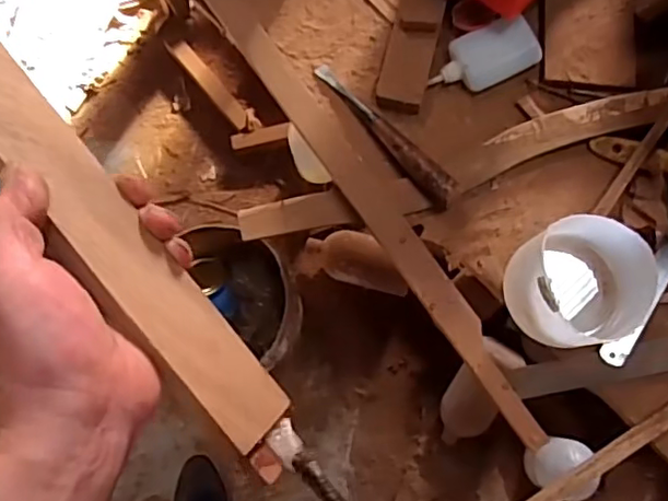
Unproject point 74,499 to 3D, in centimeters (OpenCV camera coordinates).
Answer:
(-10.4, 10.0, 26.6)

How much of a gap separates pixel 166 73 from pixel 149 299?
111.7 cm

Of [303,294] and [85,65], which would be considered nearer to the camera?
[303,294]

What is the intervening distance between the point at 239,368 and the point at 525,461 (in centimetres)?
96.2

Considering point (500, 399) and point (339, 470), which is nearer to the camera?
point (500, 399)

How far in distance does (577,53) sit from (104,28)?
3.660ft

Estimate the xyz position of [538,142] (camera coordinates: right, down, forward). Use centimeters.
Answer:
(17.6, -9.3, 53.7)

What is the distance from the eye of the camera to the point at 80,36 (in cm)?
136.3

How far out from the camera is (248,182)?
128.8 cm

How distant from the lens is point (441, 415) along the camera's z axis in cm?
114.3

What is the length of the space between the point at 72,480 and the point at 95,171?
0.461ft

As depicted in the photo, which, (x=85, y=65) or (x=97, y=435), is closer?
(x=97, y=435)

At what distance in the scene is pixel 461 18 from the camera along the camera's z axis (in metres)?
0.558

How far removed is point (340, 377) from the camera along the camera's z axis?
4.013ft

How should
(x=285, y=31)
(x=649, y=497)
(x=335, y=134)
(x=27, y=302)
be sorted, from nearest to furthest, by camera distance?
(x=27, y=302) < (x=335, y=134) < (x=285, y=31) < (x=649, y=497)

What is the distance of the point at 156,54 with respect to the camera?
1.324 metres

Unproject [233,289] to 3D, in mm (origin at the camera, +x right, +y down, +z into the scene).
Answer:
(-188, 72, 1208)

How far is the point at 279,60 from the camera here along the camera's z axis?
54.6 centimetres

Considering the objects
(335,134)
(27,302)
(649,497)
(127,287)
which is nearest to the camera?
(27,302)

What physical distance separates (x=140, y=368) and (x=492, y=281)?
323mm

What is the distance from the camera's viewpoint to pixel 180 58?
1.299m

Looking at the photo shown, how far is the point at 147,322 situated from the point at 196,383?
0.120 feet

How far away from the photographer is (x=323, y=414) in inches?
48.51
